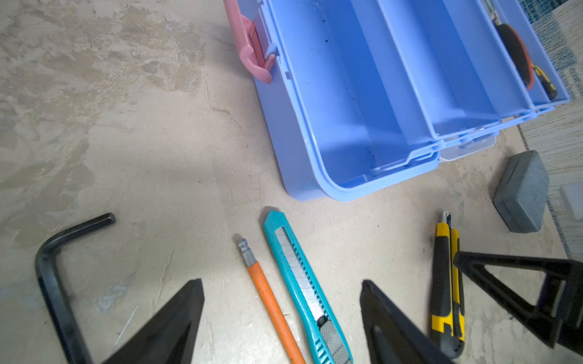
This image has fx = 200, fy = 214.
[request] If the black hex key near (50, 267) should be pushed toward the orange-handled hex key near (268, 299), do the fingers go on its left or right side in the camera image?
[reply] left
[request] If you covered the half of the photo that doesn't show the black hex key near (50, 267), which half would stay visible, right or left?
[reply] left
